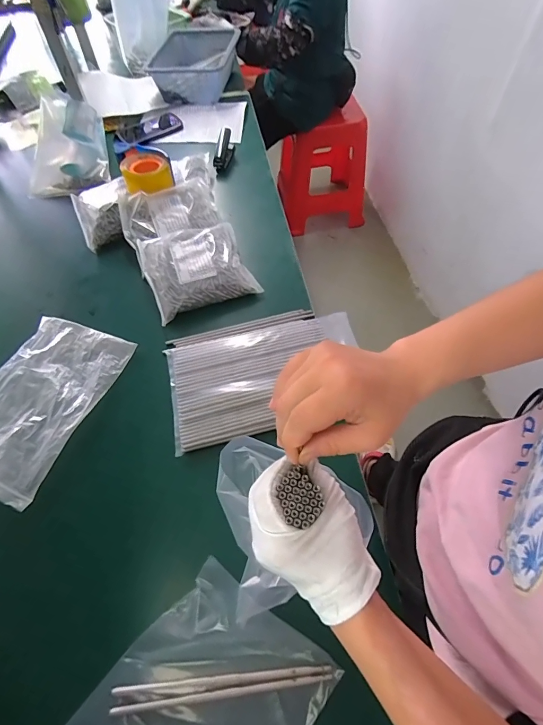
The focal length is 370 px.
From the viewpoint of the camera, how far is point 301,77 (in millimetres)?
1270

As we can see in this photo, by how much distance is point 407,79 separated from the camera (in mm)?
1333

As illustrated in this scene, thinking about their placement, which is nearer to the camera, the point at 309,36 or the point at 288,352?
the point at 288,352

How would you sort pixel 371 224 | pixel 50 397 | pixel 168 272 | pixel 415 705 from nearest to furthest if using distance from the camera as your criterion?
1. pixel 415 705
2. pixel 50 397
3. pixel 168 272
4. pixel 371 224

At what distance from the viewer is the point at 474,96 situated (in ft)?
3.687

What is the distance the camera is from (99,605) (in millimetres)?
544

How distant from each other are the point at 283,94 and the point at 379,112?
39.1 centimetres

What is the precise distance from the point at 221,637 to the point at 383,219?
1.747m

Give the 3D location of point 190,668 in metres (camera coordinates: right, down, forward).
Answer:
(-0.092, 0.346, 0.421)

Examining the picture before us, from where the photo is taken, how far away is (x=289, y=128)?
4.920 feet

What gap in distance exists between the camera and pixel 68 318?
680 mm

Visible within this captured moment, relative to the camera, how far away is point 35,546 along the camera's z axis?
55.1 cm

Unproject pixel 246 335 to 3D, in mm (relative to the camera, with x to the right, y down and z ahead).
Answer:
(-43, -46, 638)

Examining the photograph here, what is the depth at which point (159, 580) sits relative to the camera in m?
0.607

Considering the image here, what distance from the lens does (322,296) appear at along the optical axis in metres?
1.871

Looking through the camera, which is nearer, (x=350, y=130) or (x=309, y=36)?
(x=309, y=36)

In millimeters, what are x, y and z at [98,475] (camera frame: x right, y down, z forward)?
(-305, 199, 657)

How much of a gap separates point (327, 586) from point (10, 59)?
1.682m

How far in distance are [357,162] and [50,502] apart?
1655mm

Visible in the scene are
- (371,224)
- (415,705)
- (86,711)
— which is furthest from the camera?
(371,224)

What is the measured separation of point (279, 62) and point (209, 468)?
1245mm

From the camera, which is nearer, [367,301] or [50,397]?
[50,397]

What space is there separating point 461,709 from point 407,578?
0.158 metres
